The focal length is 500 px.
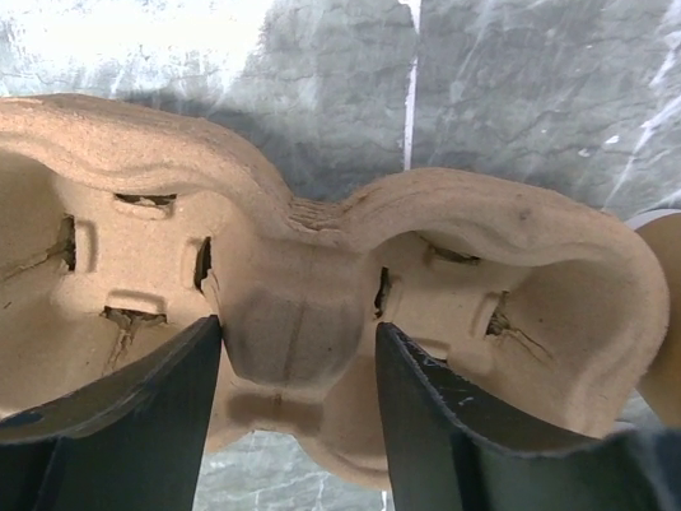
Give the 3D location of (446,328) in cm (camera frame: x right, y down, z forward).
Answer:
(4.0, 2.8, 19.3)

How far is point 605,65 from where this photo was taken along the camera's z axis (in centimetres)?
18.6

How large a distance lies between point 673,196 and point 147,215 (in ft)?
0.671

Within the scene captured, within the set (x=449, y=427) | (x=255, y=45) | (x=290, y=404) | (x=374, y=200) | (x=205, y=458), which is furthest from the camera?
(x=205, y=458)

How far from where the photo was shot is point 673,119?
19.6 cm

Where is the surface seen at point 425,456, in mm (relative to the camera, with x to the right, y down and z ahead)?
(14, 33, 81)

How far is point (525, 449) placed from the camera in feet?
0.199

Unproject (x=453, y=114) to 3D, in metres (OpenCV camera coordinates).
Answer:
(0.042, -0.052, 0.189)

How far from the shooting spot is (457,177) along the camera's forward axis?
5.47 inches

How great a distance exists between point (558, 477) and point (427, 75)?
0.535ft

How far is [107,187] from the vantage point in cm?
12.3

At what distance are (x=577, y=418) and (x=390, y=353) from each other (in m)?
0.082

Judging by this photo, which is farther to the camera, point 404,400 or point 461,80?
point 461,80

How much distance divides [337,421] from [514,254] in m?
0.079

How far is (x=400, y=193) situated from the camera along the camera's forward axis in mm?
133

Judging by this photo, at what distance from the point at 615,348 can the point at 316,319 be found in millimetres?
91

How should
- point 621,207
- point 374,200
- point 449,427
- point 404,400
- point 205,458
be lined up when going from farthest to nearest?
point 205,458 → point 621,207 → point 374,200 → point 404,400 → point 449,427

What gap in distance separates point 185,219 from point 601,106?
0.520 ft

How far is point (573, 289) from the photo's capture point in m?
0.163

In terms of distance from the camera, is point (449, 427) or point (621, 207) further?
point (621, 207)

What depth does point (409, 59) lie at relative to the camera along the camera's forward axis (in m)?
0.181

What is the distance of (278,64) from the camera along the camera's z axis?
0.178 m

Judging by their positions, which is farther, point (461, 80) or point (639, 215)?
point (639, 215)
